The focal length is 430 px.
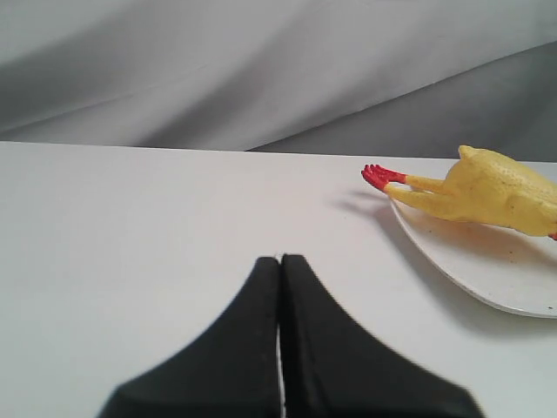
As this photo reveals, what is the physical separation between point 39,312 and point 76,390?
96 mm

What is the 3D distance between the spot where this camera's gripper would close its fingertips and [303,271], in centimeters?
1.9

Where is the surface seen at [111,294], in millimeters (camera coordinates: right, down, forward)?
(-150, 96, 393)

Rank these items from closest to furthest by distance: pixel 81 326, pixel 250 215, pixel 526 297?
1. pixel 81 326
2. pixel 526 297
3. pixel 250 215

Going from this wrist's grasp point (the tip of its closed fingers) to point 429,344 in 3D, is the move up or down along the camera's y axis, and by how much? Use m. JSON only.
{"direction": "down", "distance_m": 0.097}

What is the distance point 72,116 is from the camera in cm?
87.4

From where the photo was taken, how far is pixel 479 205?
0.452 metres

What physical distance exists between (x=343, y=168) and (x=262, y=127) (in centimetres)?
29.9

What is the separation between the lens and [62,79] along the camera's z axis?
2.725 ft

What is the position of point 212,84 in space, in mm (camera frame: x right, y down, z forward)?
(-127, -208, 852)

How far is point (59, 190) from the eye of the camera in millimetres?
562

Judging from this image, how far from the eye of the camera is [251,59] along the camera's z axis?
2.720 feet

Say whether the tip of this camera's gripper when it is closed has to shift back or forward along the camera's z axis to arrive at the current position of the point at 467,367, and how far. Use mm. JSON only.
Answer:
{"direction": "forward", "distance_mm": 221}

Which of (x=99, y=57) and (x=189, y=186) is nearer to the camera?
(x=189, y=186)

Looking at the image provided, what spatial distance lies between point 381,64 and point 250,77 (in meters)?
0.262

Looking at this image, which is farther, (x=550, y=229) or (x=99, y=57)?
(x=99, y=57)

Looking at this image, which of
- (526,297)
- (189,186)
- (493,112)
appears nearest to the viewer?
(526,297)

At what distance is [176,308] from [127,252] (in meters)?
0.103

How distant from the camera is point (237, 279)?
420mm

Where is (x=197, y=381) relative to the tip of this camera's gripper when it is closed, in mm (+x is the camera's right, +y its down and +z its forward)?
(-12, -6, -62)

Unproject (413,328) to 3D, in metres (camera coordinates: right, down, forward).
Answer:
(0.119, 0.120, 0.374)

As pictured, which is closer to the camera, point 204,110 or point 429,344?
point 429,344

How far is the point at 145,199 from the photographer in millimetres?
549

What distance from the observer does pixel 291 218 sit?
20.74 inches

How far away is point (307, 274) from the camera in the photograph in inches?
4.03

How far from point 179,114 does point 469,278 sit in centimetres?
64.5

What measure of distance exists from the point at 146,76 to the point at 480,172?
2.084ft
